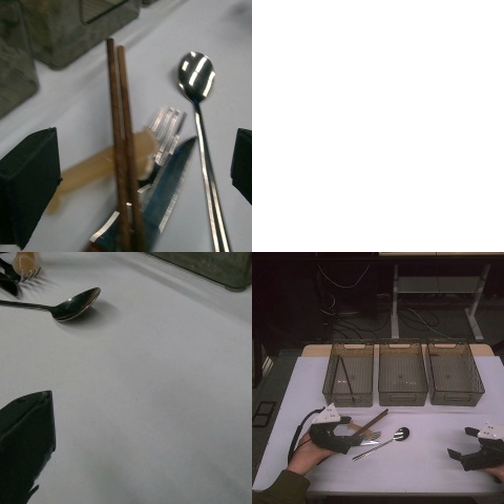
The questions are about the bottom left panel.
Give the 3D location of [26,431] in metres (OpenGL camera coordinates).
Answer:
(-0.026, -0.014, -0.072)

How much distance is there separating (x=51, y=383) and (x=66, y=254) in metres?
0.190

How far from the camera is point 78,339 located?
0.668 ft

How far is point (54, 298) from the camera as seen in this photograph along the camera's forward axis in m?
0.245

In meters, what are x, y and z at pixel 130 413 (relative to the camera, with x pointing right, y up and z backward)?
(0.003, -0.020, -0.153)

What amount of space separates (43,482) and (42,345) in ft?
0.349

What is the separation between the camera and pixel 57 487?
0.432ft

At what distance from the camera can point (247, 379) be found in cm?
15.5

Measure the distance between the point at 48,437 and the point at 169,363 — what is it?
10.8 cm

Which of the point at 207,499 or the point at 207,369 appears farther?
the point at 207,369

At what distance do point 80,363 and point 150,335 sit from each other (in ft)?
0.177

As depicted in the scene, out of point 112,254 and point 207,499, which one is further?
point 112,254

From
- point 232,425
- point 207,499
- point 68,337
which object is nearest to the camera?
point 207,499

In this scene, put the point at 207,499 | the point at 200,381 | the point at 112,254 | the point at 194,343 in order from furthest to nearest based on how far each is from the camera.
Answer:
the point at 112,254 → the point at 194,343 → the point at 200,381 → the point at 207,499

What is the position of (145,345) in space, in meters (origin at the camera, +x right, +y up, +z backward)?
(0.014, 0.023, -0.188)

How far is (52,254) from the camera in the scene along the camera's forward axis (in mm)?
307

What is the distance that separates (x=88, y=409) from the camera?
0.524ft

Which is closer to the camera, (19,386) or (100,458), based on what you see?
(100,458)

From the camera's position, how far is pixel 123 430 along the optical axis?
14.6cm

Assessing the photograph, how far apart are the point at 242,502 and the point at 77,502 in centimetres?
7.6

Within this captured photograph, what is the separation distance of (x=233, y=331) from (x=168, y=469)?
111 mm

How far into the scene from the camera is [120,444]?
0.463ft

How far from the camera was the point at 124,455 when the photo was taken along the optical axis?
13.7cm
